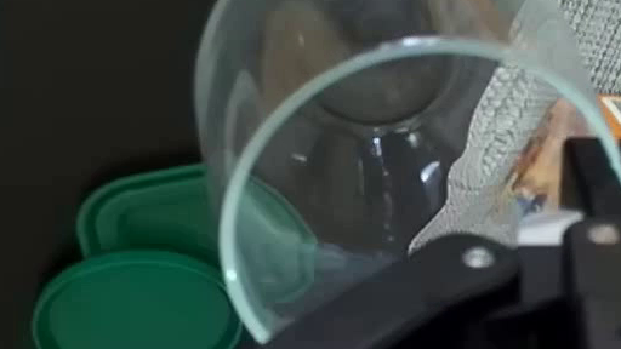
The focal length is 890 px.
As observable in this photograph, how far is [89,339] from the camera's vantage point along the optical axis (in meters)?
0.417

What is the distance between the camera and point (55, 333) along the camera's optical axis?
41.3 cm

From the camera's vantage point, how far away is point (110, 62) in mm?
346

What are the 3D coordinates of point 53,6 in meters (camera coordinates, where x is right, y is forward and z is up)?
(-0.090, 0.330, 0.060)

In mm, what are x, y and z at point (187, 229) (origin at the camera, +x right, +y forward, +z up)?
(-51, 393, -23)

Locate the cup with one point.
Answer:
(393,106)

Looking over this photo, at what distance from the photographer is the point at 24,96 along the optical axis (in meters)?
0.350

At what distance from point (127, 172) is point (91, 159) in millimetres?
15

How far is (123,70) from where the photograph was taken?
0.348m

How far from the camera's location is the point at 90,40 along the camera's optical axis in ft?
1.113

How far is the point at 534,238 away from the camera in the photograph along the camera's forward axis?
13.5cm

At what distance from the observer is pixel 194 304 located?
0.411 m
